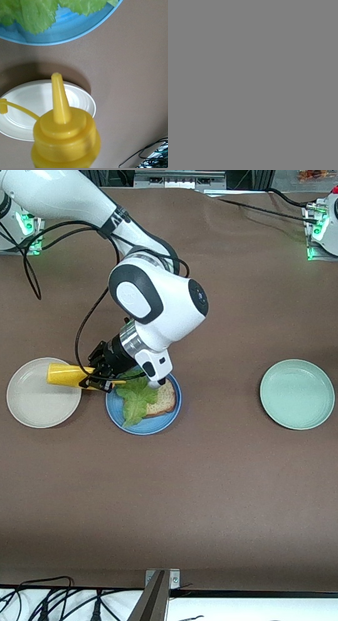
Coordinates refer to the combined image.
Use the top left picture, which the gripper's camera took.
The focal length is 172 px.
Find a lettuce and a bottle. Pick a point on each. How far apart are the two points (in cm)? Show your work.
Lettuce: at (33, 7), depth ≈ 16.5 cm
Bottle: at (64, 136), depth ≈ 9.1 cm
Difference across the image ≈ 11.6 cm
Depth difference = 16.5 − 9.1 = 7.4 cm
Straight-line distance = √(difference across the image² + depth difference²) = √(11.6² + 7.4²) = 13.8 cm
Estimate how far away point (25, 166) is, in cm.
58.8
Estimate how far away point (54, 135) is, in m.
0.091
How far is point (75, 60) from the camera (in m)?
0.277
